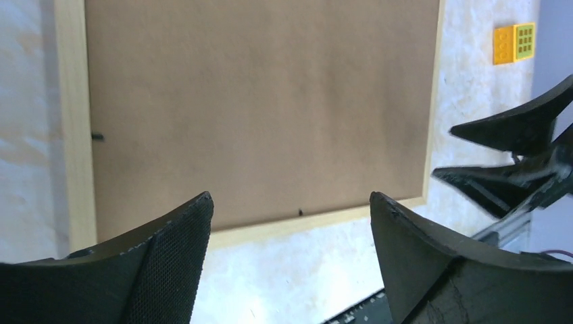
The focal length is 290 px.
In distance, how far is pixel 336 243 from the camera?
36.6 cm

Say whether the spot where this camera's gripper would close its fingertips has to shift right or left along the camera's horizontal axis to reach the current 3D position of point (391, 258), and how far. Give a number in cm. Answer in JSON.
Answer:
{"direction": "right", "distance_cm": 4.0}

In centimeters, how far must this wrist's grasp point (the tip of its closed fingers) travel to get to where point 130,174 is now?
14.7

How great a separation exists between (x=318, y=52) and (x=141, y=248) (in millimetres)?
281

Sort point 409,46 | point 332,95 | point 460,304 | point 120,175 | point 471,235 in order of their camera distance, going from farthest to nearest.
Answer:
point 471,235 → point 409,46 → point 332,95 → point 120,175 → point 460,304

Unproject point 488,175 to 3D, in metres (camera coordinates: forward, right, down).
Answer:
(0.270, 0.184, 0.012)

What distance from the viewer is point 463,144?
20.36 inches

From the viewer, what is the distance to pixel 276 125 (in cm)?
29.5

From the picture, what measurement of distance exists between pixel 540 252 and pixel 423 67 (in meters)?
0.679

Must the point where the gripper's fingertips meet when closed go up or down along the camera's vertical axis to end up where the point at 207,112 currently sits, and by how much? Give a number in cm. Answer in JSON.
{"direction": "up", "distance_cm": 6.3}

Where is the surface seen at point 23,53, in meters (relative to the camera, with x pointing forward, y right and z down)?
(0.183, -0.170, -0.069)

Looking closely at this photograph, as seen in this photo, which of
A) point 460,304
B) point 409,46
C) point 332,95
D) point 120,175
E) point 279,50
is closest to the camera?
point 460,304

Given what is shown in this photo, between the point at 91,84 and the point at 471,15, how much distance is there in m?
0.555

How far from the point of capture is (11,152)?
0.611 ft

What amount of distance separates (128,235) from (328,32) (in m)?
0.292

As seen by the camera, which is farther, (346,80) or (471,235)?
(471,235)

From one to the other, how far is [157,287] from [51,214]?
17.4 centimetres

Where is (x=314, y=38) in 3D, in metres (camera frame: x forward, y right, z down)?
(0.306, 0.024, -0.131)

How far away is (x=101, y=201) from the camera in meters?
0.217

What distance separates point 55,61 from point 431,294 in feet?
0.818

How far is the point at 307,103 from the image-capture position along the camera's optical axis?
0.313m

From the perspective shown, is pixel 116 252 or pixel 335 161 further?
pixel 335 161

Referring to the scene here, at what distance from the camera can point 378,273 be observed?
16.64 inches

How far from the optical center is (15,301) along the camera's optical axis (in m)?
0.044

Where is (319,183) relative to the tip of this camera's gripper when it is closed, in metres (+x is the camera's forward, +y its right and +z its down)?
(0.188, 0.033, 0.006)

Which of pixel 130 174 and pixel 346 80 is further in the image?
pixel 346 80

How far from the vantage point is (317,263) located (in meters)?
0.352
